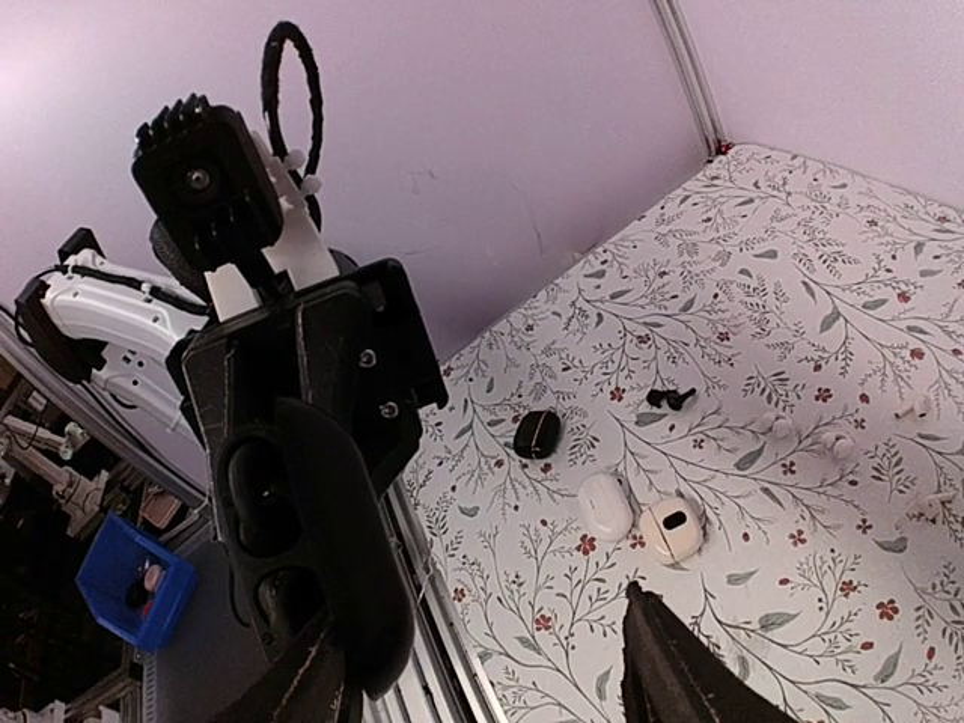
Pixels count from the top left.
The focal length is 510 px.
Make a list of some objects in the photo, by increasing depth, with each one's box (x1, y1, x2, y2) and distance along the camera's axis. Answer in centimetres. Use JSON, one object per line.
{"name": "small white plastic part", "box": [895, 396, 934, 419], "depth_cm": 31.8}
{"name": "small white plastic part", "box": [821, 432, 856, 461], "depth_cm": 34.3}
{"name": "small white plastic part", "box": [640, 497, 703, 565], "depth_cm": 36.5}
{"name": "small white plastic part", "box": [773, 416, 794, 438], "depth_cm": 38.4}
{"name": "small white plastic part", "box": [577, 473, 633, 542], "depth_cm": 40.5}
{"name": "small black plastic part", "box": [646, 389, 696, 411], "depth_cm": 45.8}
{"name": "small black plastic part", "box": [514, 410, 562, 459], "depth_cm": 50.1}
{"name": "small black plastic part", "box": [125, 577, 151, 610], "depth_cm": 66.9}
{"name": "small white plastic part", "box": [143, 565, 164, 592], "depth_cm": 67.2}
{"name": "blue plastic bin", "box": [75, 514, 197, 652], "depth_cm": 68.0}

